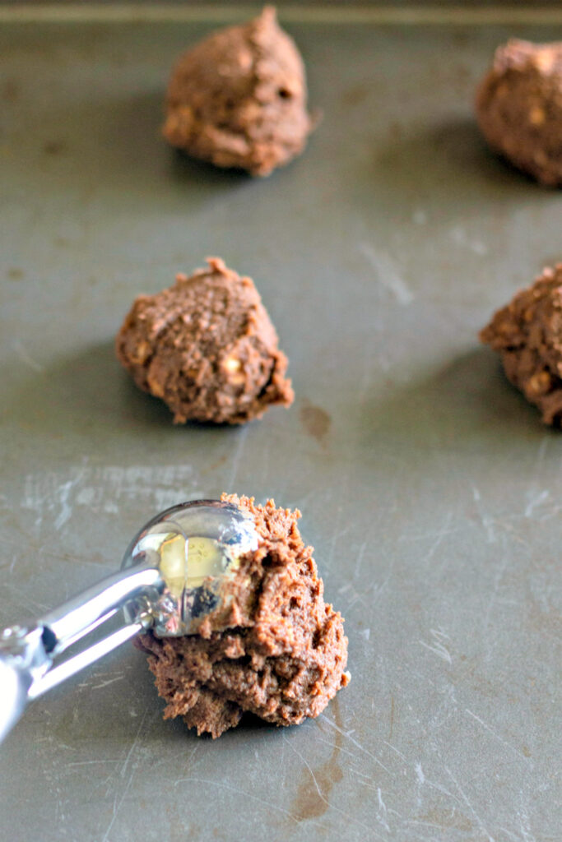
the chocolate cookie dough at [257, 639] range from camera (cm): 24.7
